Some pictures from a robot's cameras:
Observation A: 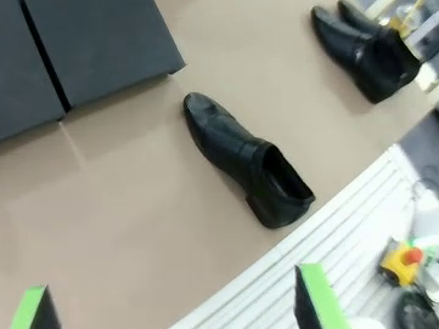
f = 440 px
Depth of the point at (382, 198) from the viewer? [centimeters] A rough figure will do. 107
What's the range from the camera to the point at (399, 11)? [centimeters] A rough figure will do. 141
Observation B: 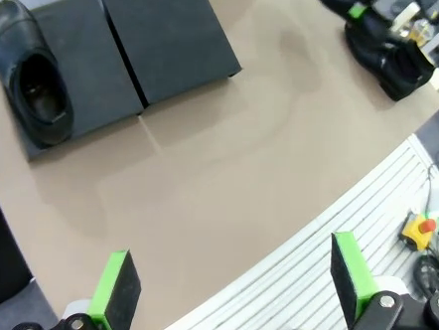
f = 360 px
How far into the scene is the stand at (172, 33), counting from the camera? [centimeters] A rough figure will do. 65
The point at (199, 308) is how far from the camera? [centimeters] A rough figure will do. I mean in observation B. 71
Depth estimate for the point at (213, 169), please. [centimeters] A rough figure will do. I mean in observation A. 73
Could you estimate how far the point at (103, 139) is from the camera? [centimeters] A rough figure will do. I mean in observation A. 67
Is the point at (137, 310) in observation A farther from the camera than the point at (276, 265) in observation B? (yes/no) no
